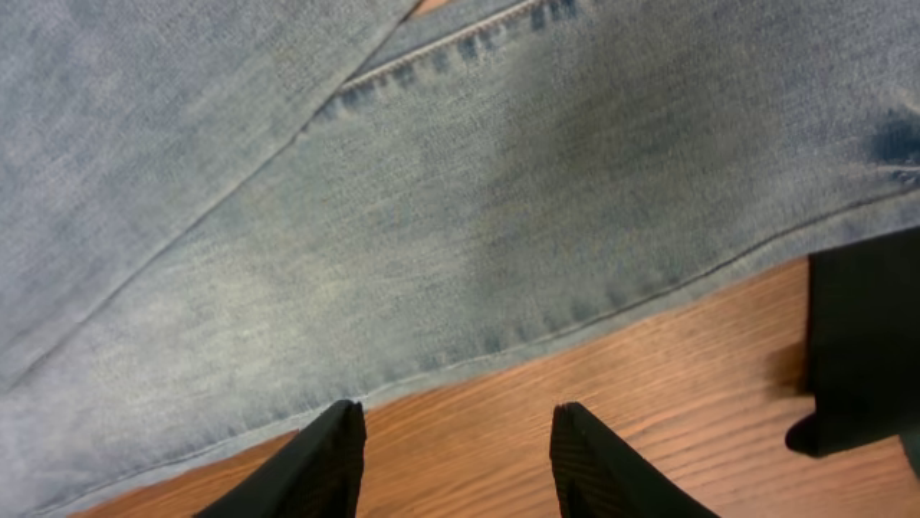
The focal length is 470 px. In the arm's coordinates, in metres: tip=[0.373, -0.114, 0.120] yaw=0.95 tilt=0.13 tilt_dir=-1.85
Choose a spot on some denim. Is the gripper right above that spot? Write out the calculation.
Denim: pixel (572, 157)
Spot straight below the gripper: (493, 207)
Offset right in the picture ≈ 0.032 m
Offset up in the picture ≈ 0.024 m
Picture right, in the arm's axes = (cos(yaw), sin(yaw)) = (cos(0.95), sin(0.95)) = (0.582, 0.813)
Picture up, in the arm's axes = (-sin(yaw), cos(yaw)) = (-0.813, 0.582)
Move = offset right × picture right + offset up × picture up = 0.032 × (0.582, 0.813) + 0.024 × (-0.813, 0.582) = (-0.001, 0.040) m
Goal = tip + move = (0.373, -0.114) + (-0.001, 0.040) = (0.372, -0.074) m
Distance to move = √((-0.001)² + 0.040²) = 0.040 m
Lined up (within 0.02 m)? 0.040 ≥ 0.02, so no
